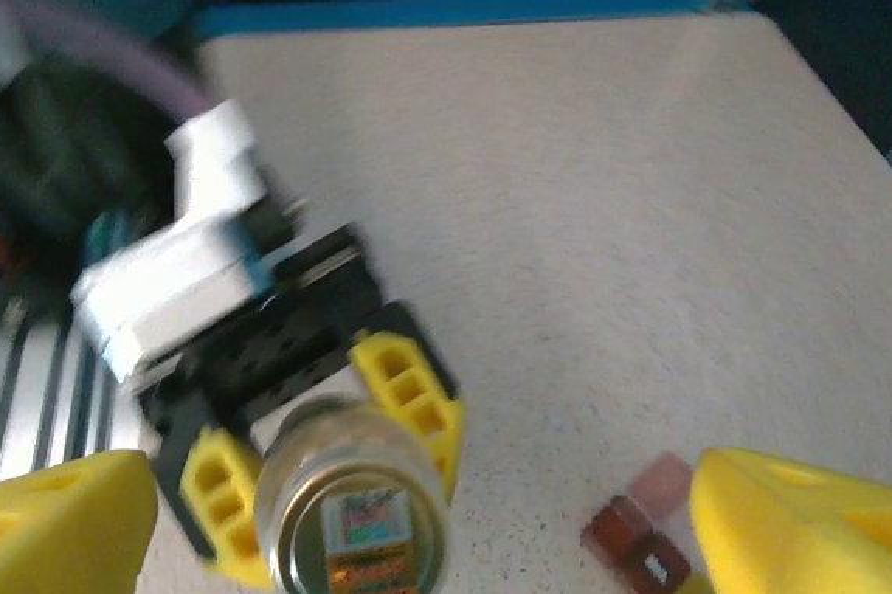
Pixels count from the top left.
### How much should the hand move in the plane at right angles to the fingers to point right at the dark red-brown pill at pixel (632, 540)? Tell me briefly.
5.1 inches right and 9.6 inches down, roughly.

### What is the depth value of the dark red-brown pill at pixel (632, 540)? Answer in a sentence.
Its depth is about 14.3 inches.

